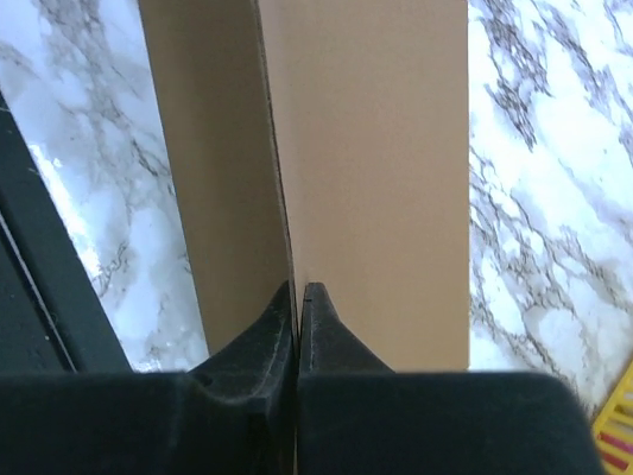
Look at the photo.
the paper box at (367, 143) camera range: 7.6 inches
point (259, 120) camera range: 5.9 inches
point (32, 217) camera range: 12.7 inches
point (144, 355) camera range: 13.3 inches
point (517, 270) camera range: 16.0 inches
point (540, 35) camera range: 16.5 inches
